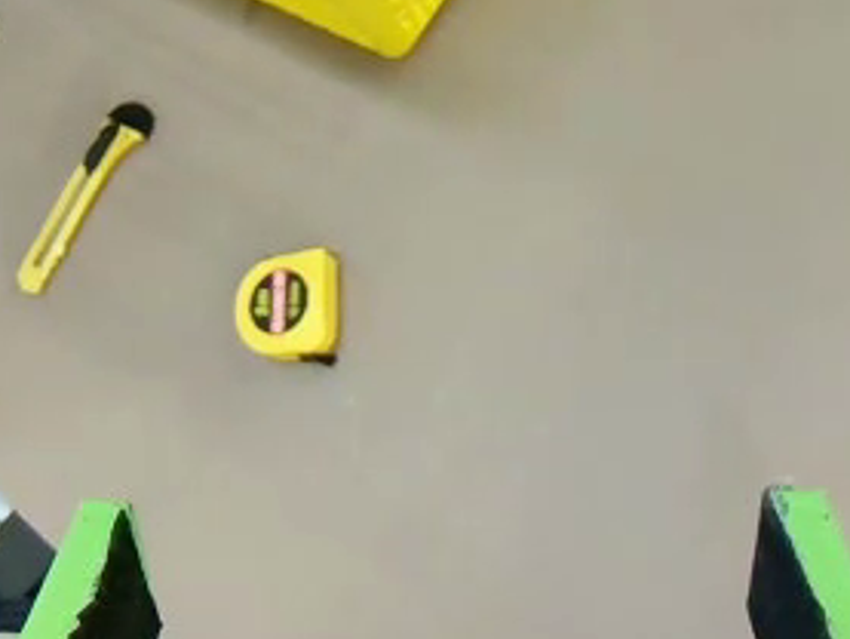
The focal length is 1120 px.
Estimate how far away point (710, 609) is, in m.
0.52
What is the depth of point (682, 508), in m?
0.54
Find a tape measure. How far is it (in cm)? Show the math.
Pixel: (286, 296)
Edge pixels: (288, 256), (288, 357)
Size in pixels = 357 - 256 = 101 px
True size ~ 5.8 cm
Depth = focal length * true size / size in pixels = 1120 * 5.8 / 101 = 64.3 cm
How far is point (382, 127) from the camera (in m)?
0.68
